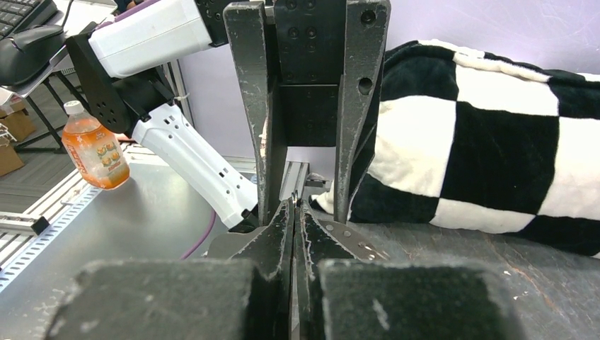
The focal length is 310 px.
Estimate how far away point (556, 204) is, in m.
0.469
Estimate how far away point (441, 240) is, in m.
0.583
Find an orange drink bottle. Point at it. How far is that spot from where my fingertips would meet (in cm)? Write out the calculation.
Where the fingertips would meet: pixel (295, 205), depth ≈ 15.0 cm
Orange drink bottle: pixel (93, 146), depth ≈ 63.4 cm
Forward = object depth - fingertip depth = 63.4 - 15.0 = 48.4 cm
Right of the fingertips ≈ -42.7 cm
Down from the fingertips ≈ -6.7 cm
Distance = √(forward² + right² + down²) = √(48.4² + (-42.7)² + (-6.7)²) = 64.9 cm
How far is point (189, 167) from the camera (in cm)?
42.7
